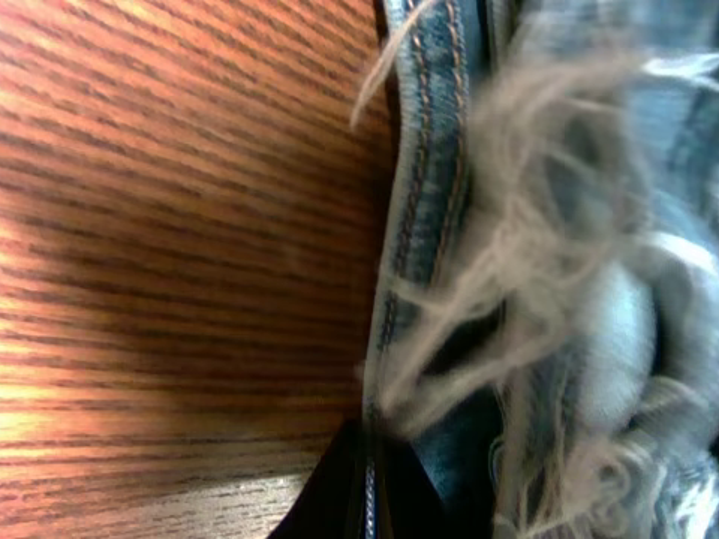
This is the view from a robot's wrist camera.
In the real scene, point (501, 297) and point (246, 364) are separated by 0.05 m, point to point.
In the real scene, point (574, 470) and point (391, 363) are separated by 0.06 m, point to point.
In the real scene, point (135, 276) and point (397, 181) are separated by 0.04 m, point to point.
Between point (397, 181) and point (574, 470), the object deeper in the scene is point (574, 470).
Of point (391, 363) and point (135, 276), the one sitting further away is point (391, 363).
From the lens, point (246, 364) is about 0.08 m away.
In this image, the depth of point (176, 470) is roughly 0.08 m.
